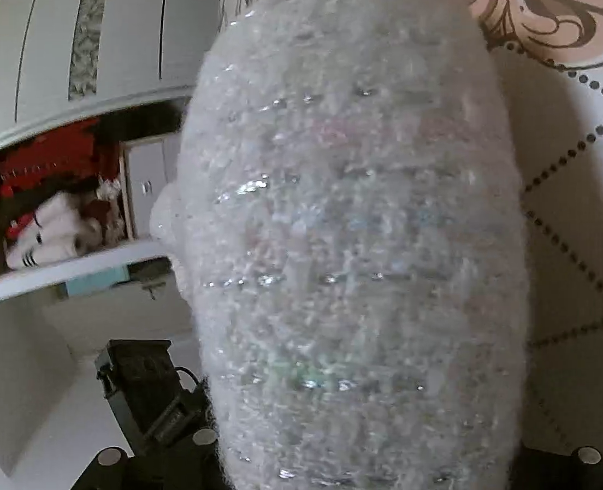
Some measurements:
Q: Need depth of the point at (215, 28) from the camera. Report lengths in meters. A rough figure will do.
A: Roughly 1.20m.
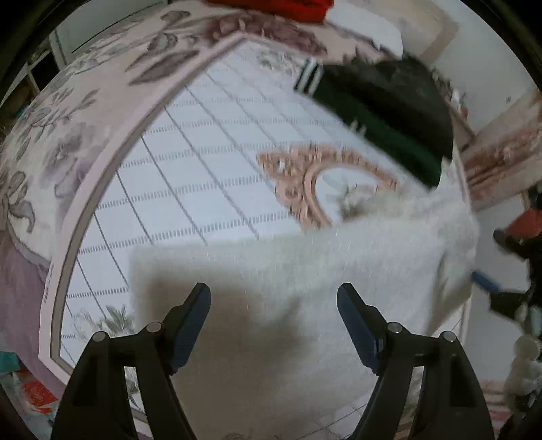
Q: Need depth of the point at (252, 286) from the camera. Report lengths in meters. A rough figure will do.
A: Roughly 0.22m.
